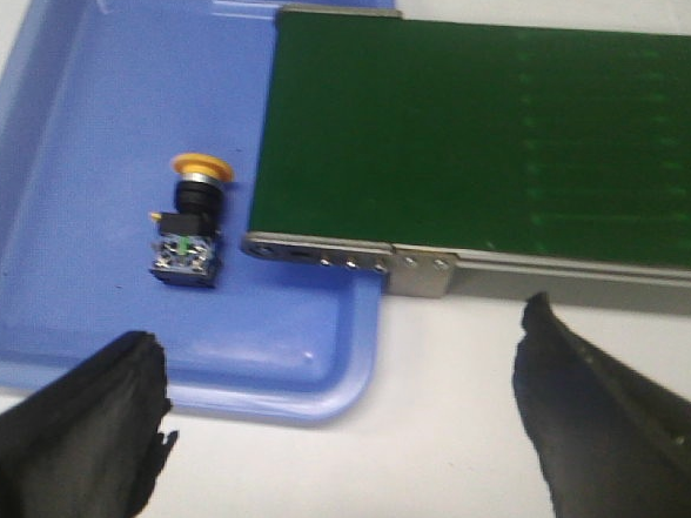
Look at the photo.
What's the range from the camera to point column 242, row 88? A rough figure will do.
41 centimeters
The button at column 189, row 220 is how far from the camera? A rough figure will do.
34 centimeters
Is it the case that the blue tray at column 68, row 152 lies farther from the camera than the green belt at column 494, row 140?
yes
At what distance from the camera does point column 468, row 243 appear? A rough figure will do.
30 centimeters
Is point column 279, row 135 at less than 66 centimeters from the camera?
yes
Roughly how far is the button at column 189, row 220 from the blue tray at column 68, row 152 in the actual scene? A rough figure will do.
12 centimeters
